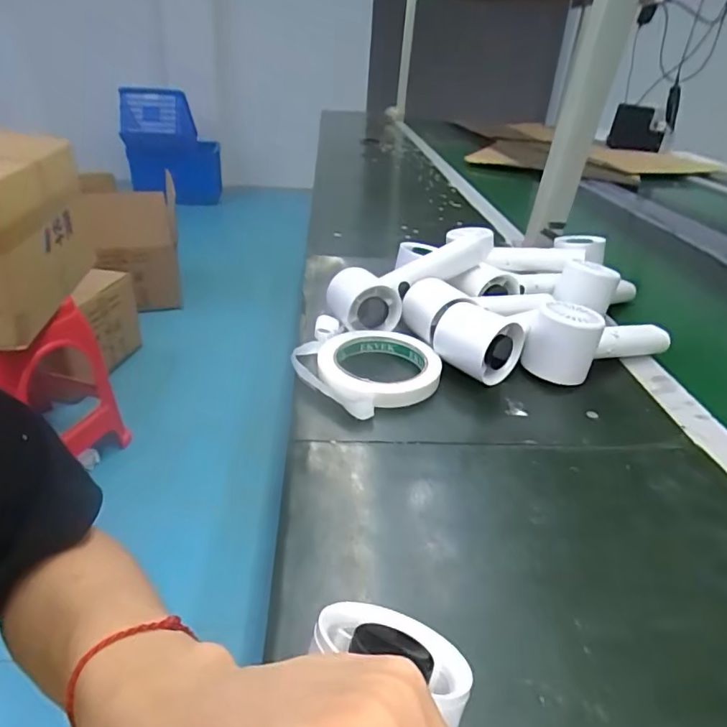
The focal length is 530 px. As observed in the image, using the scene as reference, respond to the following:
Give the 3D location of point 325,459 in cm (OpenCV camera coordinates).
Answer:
(-2.6, 6.5, 36.2)

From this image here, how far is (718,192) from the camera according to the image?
1.305m

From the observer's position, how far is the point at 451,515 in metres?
0.324

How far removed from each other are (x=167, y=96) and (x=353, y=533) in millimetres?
2705

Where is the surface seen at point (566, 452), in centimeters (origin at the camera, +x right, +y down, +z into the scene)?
(14.7, 6.4, 38.6)

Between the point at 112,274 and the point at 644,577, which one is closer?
the point at 644,577

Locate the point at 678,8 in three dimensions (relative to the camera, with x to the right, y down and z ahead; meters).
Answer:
(0.966, -1.090, 1.636)

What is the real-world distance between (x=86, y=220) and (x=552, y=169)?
152.2cm

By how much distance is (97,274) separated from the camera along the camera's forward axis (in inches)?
60.92

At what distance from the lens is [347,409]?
1.352 ft

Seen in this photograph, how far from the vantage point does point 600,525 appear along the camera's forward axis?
32.0cm

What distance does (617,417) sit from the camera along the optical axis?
0.422 meters

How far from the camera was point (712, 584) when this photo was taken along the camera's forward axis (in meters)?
0.294

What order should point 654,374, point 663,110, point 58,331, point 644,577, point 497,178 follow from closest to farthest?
1. point 644,577
2. point 654,374
3. point 58,331
4. point 497,178
5. point 663,110

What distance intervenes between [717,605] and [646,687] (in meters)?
0.072

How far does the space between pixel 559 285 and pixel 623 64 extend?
141.3 centimetres

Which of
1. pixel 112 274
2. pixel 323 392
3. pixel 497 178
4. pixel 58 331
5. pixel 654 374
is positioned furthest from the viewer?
pixel 112 274

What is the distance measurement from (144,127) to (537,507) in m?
2.793

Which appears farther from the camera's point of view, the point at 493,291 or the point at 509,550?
the point at 493,291

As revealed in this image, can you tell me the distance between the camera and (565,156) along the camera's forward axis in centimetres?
67.4

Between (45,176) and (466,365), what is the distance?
0.994 metres

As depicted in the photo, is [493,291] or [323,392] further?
[493,291]

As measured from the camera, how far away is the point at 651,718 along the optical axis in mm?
233
